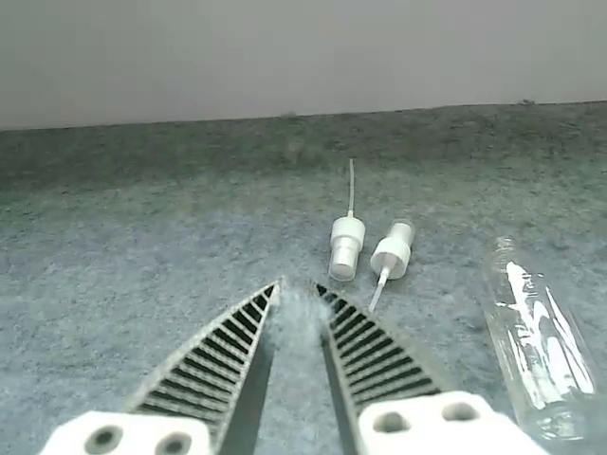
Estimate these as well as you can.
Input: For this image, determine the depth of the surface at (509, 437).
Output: It's 7.1 cm away.
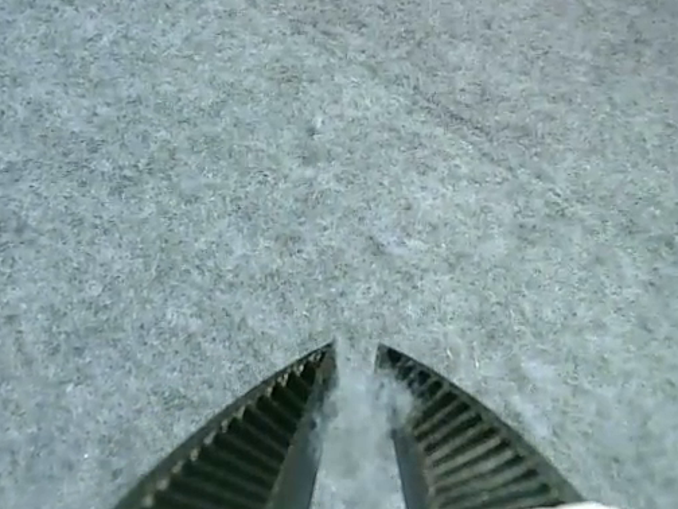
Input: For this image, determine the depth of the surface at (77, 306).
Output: It's 19.1 cm away.
